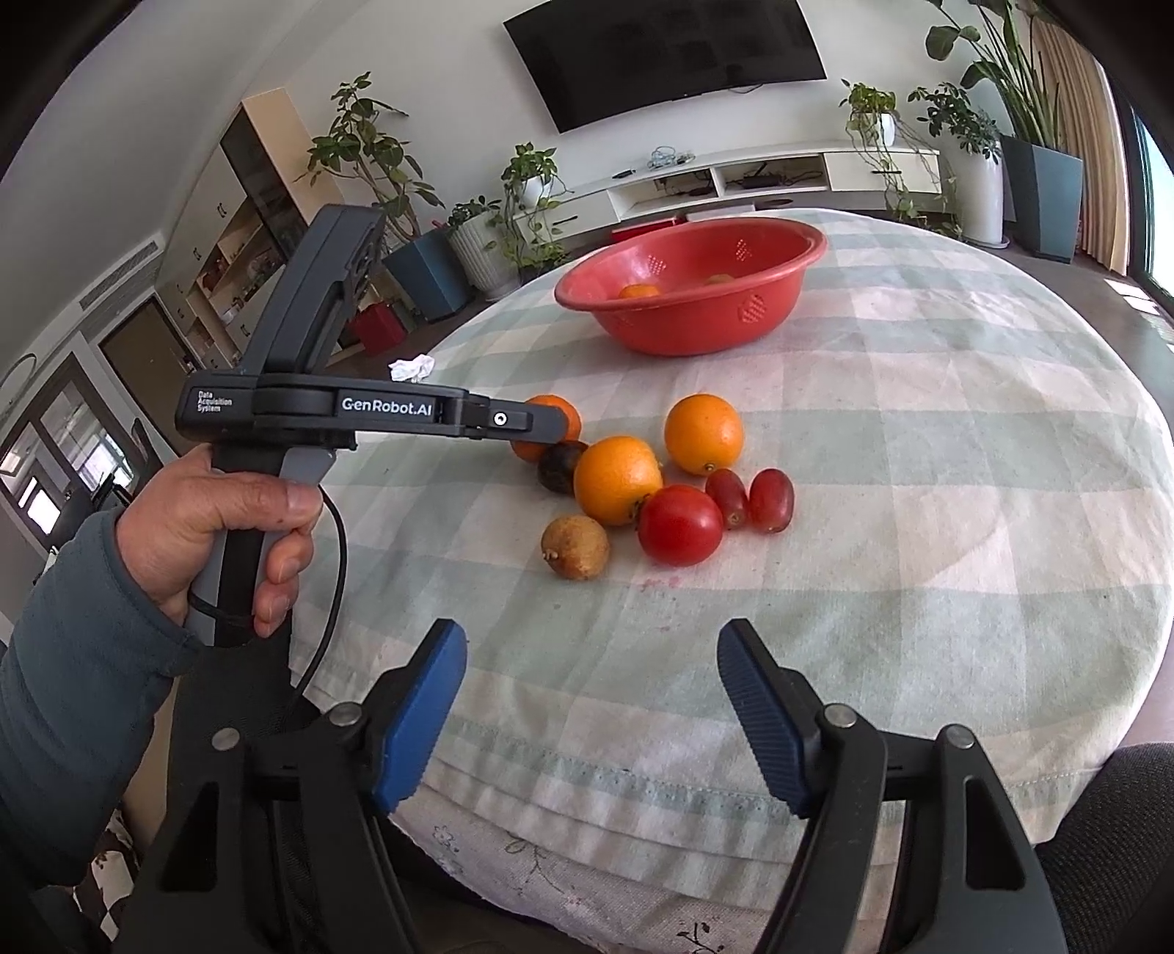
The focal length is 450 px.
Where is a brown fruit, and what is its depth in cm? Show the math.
Location: (577, 547)
Endpoints: (540, 548), (610, 548)
Size in pixels = 610 − 540 = 70 px
Actual size ≈ 2.9 cm
Depth = focal length × actual size / size in pixels = 450 × 2.9 / 70 = 18.6 cm
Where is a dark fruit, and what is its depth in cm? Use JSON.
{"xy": [560, 467], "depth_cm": 21.8}
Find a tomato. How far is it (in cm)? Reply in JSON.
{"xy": [679, 525], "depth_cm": 16.2}
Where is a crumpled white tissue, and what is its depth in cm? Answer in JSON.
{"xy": [413, 368], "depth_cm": 42.6}
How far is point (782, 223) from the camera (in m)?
0.272
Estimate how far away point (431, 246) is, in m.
2.123
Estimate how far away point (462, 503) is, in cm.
25.9
